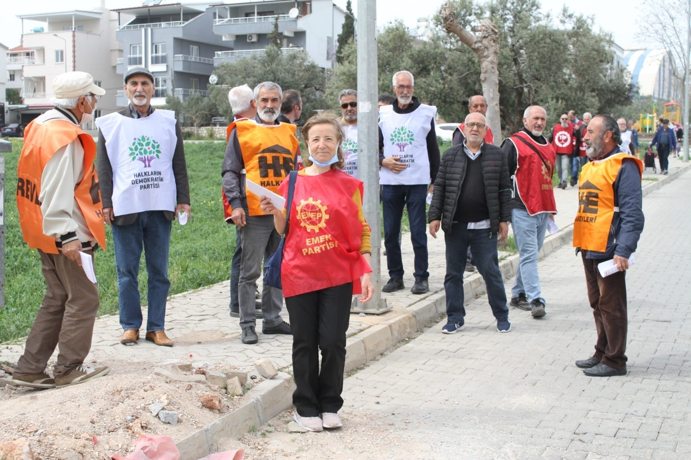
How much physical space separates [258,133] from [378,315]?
7.19ft

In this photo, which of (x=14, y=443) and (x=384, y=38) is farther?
(x=384, y=38)

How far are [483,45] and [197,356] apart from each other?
9592mm

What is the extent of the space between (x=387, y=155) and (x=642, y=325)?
10.5 ft

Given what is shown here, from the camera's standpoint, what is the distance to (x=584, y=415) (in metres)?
5.01

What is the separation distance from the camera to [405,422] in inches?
195

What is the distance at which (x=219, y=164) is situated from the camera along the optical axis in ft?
82.0

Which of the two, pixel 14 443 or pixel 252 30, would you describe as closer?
pixel 14 443

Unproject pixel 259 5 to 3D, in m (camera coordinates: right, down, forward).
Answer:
(-8.43, -22.13, 74.62)

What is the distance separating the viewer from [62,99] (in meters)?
5.04

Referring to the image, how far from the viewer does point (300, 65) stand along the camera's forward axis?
2153 inches

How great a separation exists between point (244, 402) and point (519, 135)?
456 centimetres

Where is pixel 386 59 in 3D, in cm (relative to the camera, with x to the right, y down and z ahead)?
(205, -842, 3738)

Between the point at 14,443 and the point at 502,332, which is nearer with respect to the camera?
the point at 14,443

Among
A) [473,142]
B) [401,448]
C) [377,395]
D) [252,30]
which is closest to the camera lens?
[401,448]

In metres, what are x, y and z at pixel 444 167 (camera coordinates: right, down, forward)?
(0.95, -0.61, 7.32)

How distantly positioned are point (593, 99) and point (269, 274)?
34.1 metres

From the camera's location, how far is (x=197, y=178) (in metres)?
20.9

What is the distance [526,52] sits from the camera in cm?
3528

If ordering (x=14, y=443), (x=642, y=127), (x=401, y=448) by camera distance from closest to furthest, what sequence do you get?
(x=14, y=443) → (x=401, y=448) → (x=642, y=127)

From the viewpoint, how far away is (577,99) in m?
35.7

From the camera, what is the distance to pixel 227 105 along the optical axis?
5231 cm

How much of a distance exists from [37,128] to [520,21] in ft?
109
